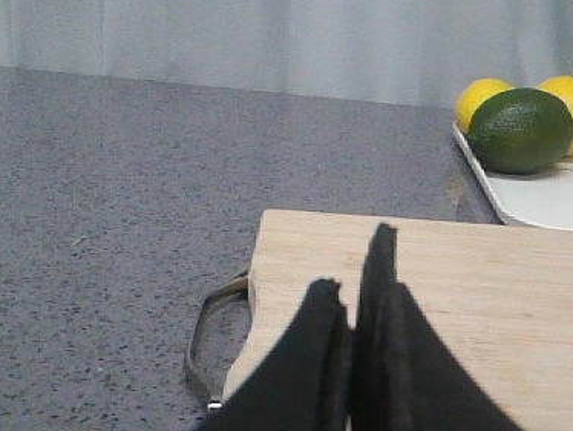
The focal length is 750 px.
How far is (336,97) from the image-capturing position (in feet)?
2.562

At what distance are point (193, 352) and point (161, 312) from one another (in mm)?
38

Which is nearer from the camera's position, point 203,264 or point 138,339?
point 138,339

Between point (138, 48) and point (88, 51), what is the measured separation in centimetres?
5.0

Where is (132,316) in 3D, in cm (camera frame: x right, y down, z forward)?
(-6.7, 4.4, 34.3)

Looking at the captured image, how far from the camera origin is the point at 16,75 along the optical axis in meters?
0.757

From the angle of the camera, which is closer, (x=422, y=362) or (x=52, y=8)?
(x=422, y=362)

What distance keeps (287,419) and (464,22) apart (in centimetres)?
72.8

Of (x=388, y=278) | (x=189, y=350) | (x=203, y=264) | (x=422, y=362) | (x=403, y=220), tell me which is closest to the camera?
(x=422, y=362)

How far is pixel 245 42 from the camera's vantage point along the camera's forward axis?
0.762 m

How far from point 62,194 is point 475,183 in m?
0.284

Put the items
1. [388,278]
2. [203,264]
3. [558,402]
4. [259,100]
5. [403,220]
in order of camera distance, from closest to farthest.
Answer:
1. [388,278]
2. [558,402]
3. [203,264]
4. [403,220]
5. [259,100]

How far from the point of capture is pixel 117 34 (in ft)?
2.497

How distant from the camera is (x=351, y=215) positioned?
0.428 meters

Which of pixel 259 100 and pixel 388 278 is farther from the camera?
pixel 259 100

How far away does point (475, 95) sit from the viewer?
24.48 inches

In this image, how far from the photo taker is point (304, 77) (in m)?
0.774

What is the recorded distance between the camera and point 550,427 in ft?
0.848

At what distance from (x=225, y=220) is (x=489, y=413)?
375mm

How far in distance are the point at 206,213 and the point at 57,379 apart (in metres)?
0.178

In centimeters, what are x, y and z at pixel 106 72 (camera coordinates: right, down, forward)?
(-18.0, -14.4, 77.6)

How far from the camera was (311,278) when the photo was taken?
35.2 centimetres

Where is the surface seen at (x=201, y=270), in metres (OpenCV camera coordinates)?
(-0.042, 0.027, 0.388)
